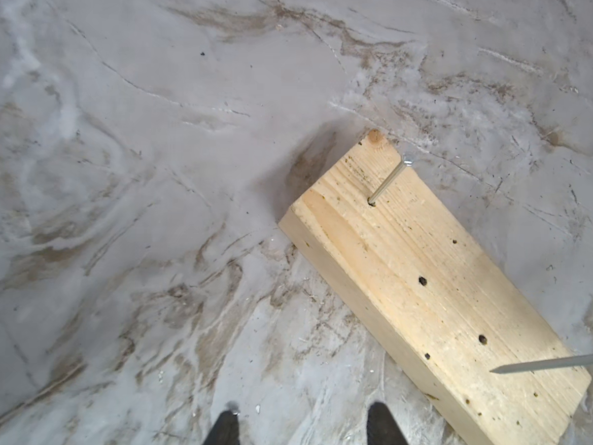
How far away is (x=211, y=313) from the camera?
0.203 m

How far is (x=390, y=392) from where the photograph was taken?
0.217 metres

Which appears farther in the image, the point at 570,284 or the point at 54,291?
the point at 570,284

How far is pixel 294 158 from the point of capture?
24.1 cm

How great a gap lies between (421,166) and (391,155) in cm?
6.2

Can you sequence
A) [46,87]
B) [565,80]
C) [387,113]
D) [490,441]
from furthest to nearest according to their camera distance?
[565,80]
[387,113]
[46,87]
[490,441]

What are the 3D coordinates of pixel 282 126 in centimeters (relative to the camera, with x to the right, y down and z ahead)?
(-1.0, -6.3, 24.4)

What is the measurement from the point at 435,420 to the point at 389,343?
0.203 ft

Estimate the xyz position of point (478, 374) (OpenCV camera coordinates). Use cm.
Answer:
(10.3, 8.1, 19.3)

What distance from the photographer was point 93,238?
0.648 ft

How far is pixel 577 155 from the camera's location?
12.14 inches

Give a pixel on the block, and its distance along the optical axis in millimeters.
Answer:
[442,318], 195 millimeters

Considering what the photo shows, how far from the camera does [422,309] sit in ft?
0.637

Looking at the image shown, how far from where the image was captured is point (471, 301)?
0.665 feet

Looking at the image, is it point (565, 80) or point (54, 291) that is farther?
point (565, 80)

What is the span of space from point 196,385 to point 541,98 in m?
0.357

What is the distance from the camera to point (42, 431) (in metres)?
0.170

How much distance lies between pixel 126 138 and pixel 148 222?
0.174 feet
